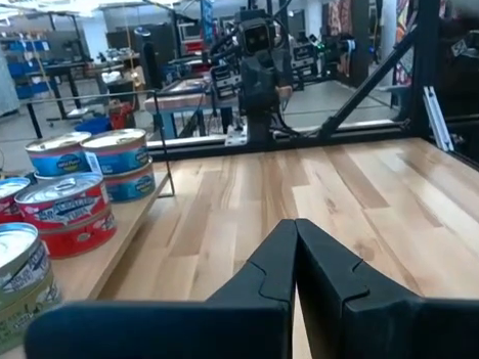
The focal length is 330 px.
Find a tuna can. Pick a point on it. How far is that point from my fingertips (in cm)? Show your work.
Where the fingertips would meet: at (298, 236), depth ≈ 11.0 cm
Tuna can: at (116, 148), depth ≈ 43.1 cm
Forward = object depth - fingertip depth = 43.1 - 11.0 = 32.1 cm
Right of the fingertips ≈ -20.7 cm
Down from the fingertips ≈ -5.7 cm
Distance = sqrt(forward^2 + right^2 + down^2) = sqrt(32.1^2 + (-20.7)^2 + (-5.7)^2) = 38.6 cm
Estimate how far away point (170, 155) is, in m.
0.756
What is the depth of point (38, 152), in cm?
44.2
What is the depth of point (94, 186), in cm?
34.9
